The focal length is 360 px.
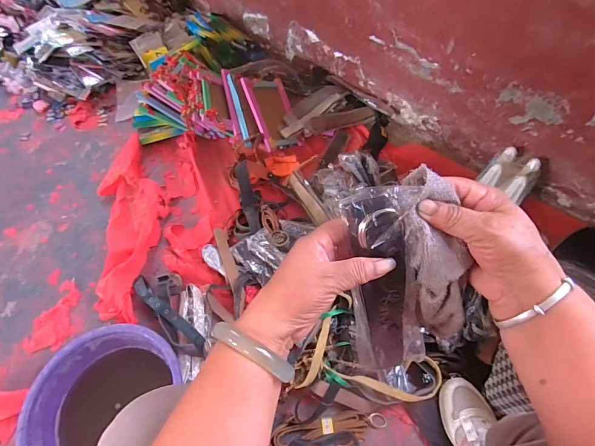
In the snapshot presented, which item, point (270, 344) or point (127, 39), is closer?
point (270, 344)

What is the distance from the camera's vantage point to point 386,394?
0.682m

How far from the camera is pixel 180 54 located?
1.118 meters

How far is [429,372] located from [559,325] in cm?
51.2

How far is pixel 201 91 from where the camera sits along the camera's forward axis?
3.362ft

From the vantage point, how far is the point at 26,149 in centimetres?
119.1

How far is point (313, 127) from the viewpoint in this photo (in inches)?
43.07

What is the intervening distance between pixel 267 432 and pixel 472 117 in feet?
3.206

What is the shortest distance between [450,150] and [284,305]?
1.006 m

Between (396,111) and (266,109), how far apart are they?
0.423m

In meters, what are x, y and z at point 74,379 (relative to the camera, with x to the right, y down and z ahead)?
(-0.461, 0.324, 0.739)

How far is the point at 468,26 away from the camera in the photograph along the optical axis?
2.709 feet

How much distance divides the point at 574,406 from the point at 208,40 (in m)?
1.402

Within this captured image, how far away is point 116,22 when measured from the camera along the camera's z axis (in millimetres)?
1302

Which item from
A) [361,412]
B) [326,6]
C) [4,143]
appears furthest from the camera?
[4,143]

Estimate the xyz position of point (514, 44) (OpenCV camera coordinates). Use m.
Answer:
(0.480, -0.396, 0.790)

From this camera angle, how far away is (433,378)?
0.705 meters

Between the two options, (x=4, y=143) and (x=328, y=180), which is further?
(x=4, y=143)

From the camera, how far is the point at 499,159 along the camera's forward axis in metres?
0.944

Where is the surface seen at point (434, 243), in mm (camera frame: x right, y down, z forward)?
(108, 17, 282)

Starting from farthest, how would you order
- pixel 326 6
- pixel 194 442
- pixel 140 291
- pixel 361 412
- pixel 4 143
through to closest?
pixel 4 143 → pixel 326 6 → pixel 140 291 → pixel 361 412 → pixel 194 442

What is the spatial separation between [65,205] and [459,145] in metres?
1.191

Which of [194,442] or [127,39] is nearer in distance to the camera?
[194,442]
